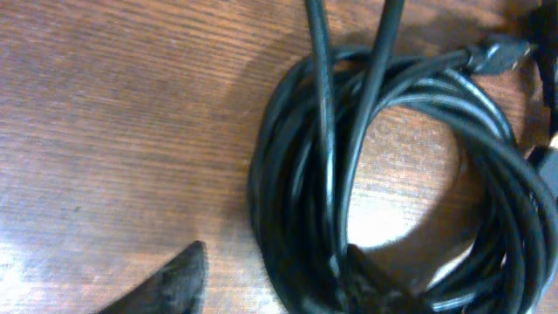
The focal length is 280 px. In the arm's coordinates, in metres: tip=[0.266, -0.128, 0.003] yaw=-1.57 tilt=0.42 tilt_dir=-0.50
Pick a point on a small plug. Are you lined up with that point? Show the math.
Small plug: at (502, 51)
Going straight down, the gripper lands at: (276, 256)
Gap right in the image: about 0.086 m
Gap up in the image: about 0.074 m
Image right, in the arm's axes = (cos(yaw), sin(yaw)) = (cos(-1.57), sin(-1.57)) = (0.001, -1.000)
Image up, in the arm's axes = (-sin(yaw), cos(yaw)) = (1.000, 0.001)
Move = gap right * image right + gap up * image up = 0.086 * (0.001, -1.000) + 0.074 * (1.000, 0.001) = (0.074, -0.086) m
New position = tip + move = (0.266, -0.128) + (0.074, -0.086) = (0.340, -0.214) m
Distance to move = sqrt(0.074^2 + (-0.086)^2) = 0.113 m
Lined up (within 0.02 m)? 0.113 >= 0.02, so no
